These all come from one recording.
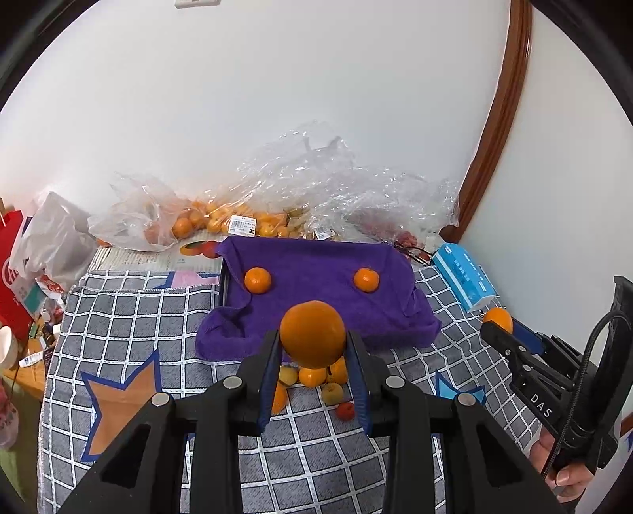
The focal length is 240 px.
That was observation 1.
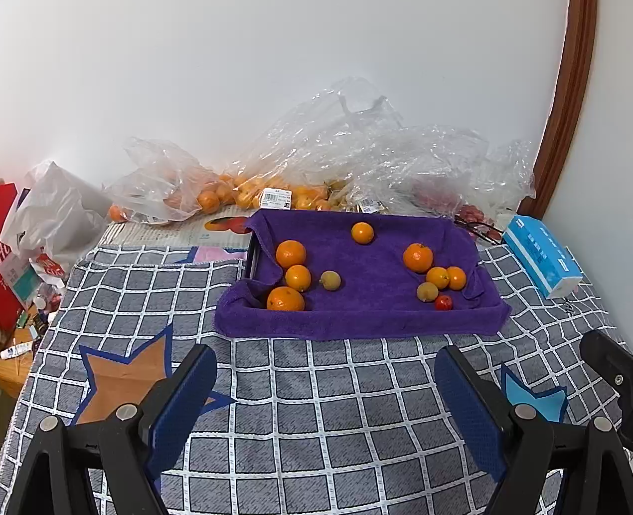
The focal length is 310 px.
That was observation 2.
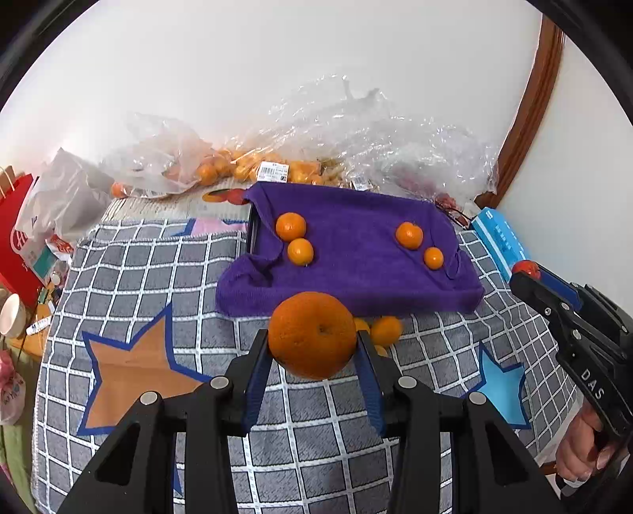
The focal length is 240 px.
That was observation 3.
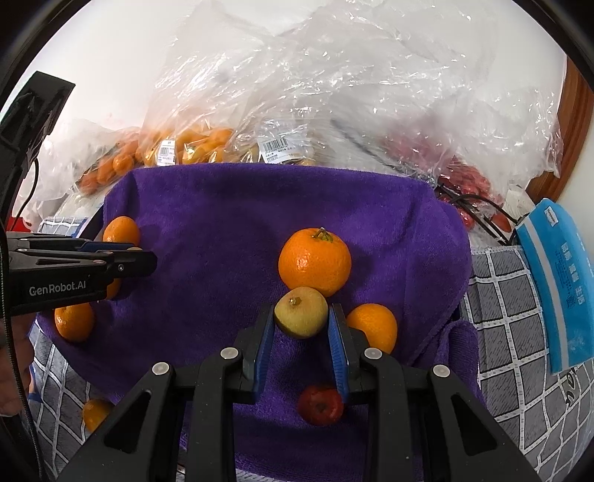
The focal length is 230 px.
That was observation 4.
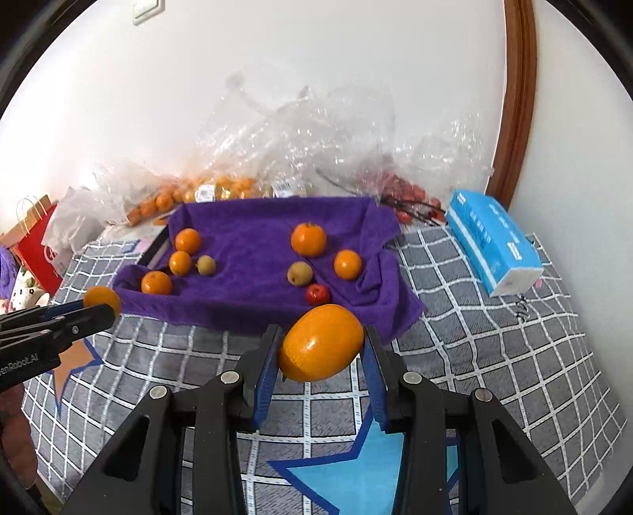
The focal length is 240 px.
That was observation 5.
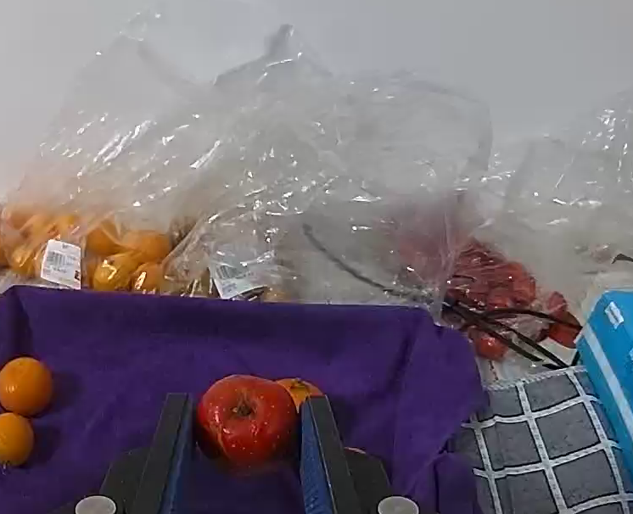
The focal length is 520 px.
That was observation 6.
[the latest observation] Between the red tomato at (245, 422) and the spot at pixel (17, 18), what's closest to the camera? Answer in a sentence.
Of the red tomato at (245, 422) and the spot at pixel (17, 18), nearest the camera position is the red tomato at (245, 422).
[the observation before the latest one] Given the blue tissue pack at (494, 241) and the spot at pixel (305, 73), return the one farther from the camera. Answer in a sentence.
Seen from the camera, of the blue tissue pack at (494, 241) and the spot at pixel (305, 73) the further one is the spot at pixel (305, 73).
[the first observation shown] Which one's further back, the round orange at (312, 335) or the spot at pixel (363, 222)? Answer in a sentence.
When the round orange at (312, 335) and the spot at pixel (363, 222) are compared by camera distance, the farther is the spot at pixel (363, 222).
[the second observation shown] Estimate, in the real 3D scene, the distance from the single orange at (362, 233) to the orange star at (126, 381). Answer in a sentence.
Measured in 3D, the distance from the single orange at (362, 233) to the orange star at (126, 381) is 37.3 cm.
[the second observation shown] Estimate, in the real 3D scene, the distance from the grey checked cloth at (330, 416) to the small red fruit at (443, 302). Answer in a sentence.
Between the grey checked cloth at (330, 416) and the small red fruit at (443, 302), the distance is 20.2 cm.
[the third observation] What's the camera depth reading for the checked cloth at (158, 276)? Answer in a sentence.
From the look of it, the checked cloth at (158, 276) is 25.7 cm from the camera.
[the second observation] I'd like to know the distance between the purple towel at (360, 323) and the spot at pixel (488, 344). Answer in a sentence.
The direct distance between the purple towel at (360, 323) and the spot at pixel (488, 344) works out to 17.2 cm.
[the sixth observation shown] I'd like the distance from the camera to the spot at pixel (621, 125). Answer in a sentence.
In camera coordinates, the spot at pixel (621, 125) has a depth of 37.7 cm.
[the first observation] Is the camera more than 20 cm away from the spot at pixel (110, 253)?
yep
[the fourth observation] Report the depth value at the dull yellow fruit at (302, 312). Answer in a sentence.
The image puts the dull yellow fruit at (302, 312) at a depth of 10.5 cm.
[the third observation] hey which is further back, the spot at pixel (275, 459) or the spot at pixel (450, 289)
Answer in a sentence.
Between the spot at pixel (275, 459) and the spot at pixel (450, 289), the more distant from the lens is the spot at pixel (450, 289).
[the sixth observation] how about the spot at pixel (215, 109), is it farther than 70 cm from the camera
nope
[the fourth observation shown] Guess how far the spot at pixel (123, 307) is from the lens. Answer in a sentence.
From the look of it, the spot at pixel (123, 307) is 13.9 cm from the camera.
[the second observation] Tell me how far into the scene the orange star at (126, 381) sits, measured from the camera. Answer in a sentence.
The image puts the orange star at (126, 381) at a depth of 25.7 cm.
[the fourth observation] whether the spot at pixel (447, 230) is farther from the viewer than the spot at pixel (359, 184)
nope
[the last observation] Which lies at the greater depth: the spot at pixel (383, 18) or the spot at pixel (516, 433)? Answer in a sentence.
For the spot at pixel (383, 18) versus the spot at pixel (516, 433), the deeper object is the spot at pixel (383, 18).
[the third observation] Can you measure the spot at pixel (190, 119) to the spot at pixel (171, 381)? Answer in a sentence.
Taking depth into account, the spot at pixel (190, 119) and the spot at pixel (171, 381) are 45.4 cm apart.
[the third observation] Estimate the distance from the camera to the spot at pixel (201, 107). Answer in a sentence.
Seen from the camera, the spot at pixel (201, 107) lies at a depth of 34.9 cm.
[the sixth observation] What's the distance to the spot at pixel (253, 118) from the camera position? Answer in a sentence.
Along the camera's viewing axis, the spot at pixel (253, 118) is 38.0 cm out.
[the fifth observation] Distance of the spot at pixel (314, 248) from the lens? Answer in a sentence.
The image puts the spot at pixel (314, 248) at a depth of 28.9 cm.
